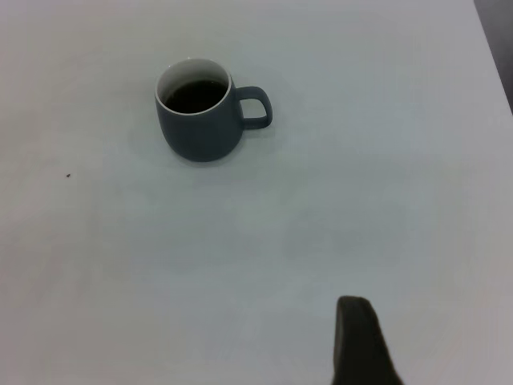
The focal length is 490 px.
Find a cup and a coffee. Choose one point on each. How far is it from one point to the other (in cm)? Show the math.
Cup: pixel (205, 135), depth: about 53.5 cm
Coffee: pixel (200, 95), depth: about 58.6 cm
Difference in the image plane: about 5.5 cm
Depth difference = 58.6 - 53.5 = 5.1 cm
Straight-line distance = sqrt(difference in the image plane^2 + depth difference^2) = sqrt(5.5^2 + 5.1^2) = 7.5 cm
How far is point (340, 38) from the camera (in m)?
0.68
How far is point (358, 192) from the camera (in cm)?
54.9
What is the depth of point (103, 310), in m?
0.49
